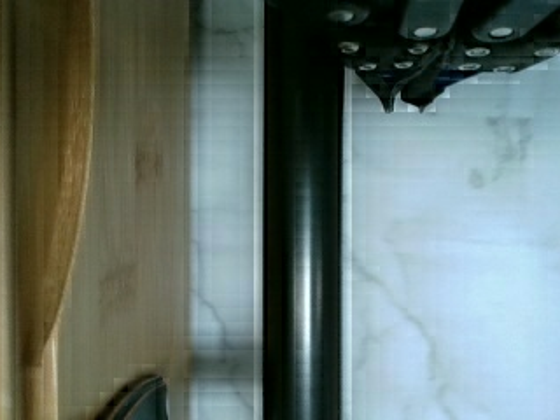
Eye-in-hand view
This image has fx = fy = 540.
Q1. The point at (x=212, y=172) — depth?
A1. 20.7 centimetres

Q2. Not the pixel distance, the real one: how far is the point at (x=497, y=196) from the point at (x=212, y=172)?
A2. 10.6 centimetres

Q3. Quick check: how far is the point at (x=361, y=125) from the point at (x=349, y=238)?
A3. 4.3 centimetres

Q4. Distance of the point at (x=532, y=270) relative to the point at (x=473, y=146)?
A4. 5.0 centimetres

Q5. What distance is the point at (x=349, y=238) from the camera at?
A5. 20.1 centimetres

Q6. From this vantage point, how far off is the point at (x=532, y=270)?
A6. 19.3 centimetres

